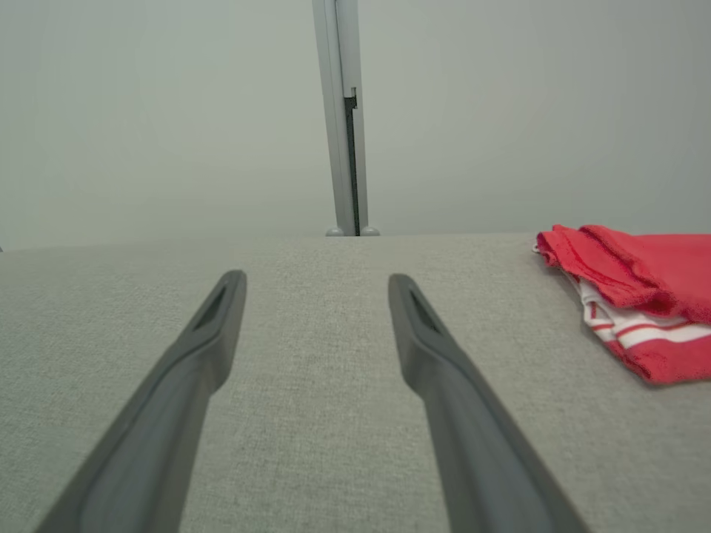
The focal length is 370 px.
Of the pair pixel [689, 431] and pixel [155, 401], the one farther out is pixel [689, 431].
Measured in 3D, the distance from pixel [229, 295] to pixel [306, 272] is 263 mm.
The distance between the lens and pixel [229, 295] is 91 mm.
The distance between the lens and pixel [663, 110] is 566 mm.
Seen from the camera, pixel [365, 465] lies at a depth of 186 mm.
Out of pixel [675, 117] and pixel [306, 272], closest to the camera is pixel [306, 272].
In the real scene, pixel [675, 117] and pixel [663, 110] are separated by 22 mm, point to point.
